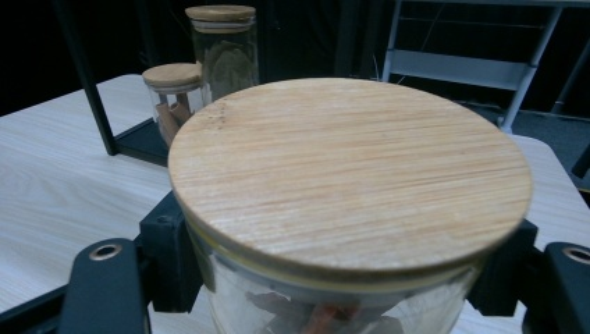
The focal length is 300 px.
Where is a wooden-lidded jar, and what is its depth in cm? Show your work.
Position in the image: (351, 184)
Edge pixels: (181, 204), (527, 207)
Size in pixels = √((527 − 181)² + (207 − 204)²) = 346 px
True size ≈ 6.5 cm
Depth = focal length × true size / size in pixels = 300 × 6.5 / 346 = 5.6 cm
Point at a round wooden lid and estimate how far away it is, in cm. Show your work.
Position in the image: (170, 74)
Edge pixels: (144, 78), (201, 72)
Size in pixels = √((201 − 144)² + (78 − 72)²) = 57 px
True size ≈ 6.0 cm
Depth = focal length × true size / size in pixels = 300 × 6.0 / 57 = 31.6 cm
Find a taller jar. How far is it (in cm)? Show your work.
Position in the image: (224, 24)
Edge pixels: (194, 56), (256, 44)
Size in pixels = √((256 − 194)² + (56 − 44)²) = 63 px
True size ≈ 6.4 cm
Depth = focal length × true size / size in pixels = 300 × 6.4 / 63 = 30.5 cm
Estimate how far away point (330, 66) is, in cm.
225.1
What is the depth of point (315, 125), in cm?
7.8
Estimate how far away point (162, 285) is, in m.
0.078
